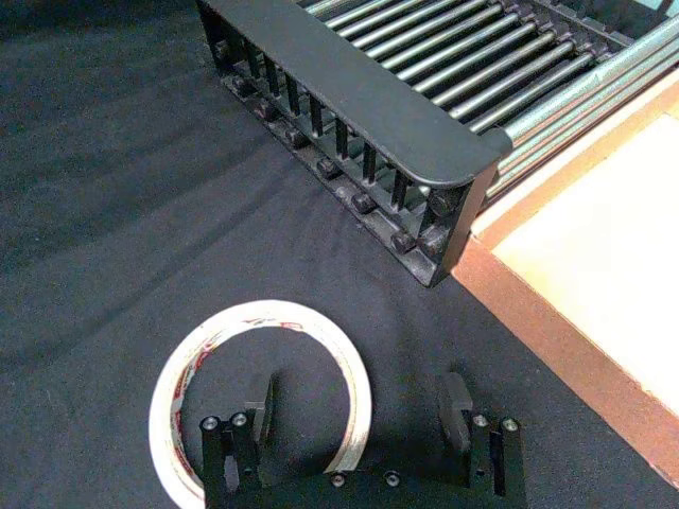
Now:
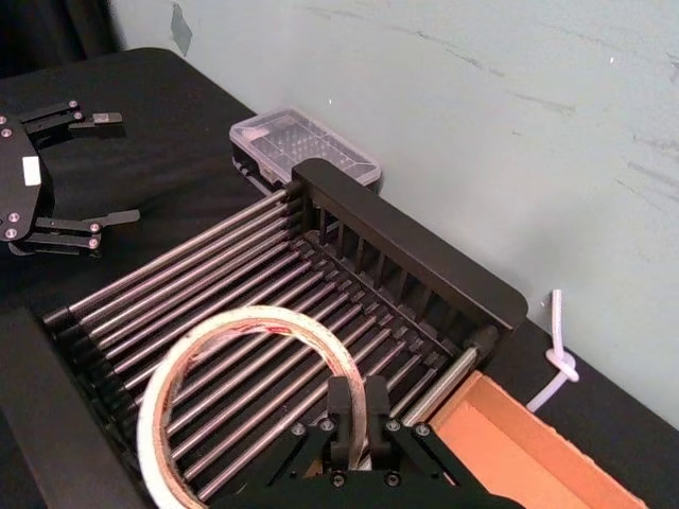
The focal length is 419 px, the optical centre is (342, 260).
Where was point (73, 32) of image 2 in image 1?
out of view
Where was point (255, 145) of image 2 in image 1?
out of view
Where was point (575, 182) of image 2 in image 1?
out of view
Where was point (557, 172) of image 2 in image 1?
out of view
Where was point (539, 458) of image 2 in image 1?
out of view
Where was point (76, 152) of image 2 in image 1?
out of view
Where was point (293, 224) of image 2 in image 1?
out of view
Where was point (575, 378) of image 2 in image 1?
out of view
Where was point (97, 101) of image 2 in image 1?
out of view
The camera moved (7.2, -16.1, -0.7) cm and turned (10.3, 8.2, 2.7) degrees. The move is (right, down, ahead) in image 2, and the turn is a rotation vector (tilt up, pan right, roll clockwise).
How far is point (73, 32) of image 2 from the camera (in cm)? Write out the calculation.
Match in image 1: out of view, so can't triangulate
Depth by eye: about 78.0 cm
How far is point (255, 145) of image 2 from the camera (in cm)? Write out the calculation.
Match in image 1: out of view, so can't triangulate
Depth by eye: about 43.6 cm
